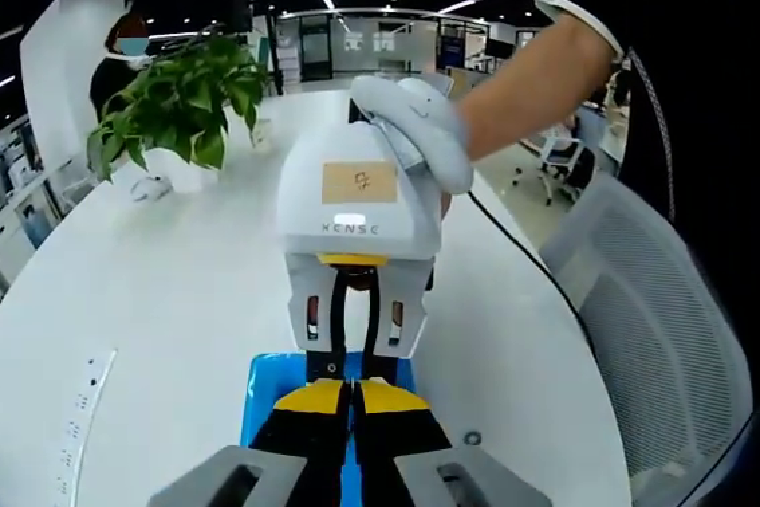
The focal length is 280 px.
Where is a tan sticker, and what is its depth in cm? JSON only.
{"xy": [367, 181], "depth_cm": 9.4}
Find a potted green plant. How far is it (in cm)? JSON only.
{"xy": [172, 107], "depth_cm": 36.5}
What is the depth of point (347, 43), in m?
4.807
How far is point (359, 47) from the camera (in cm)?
485.9
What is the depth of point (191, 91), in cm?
35.2
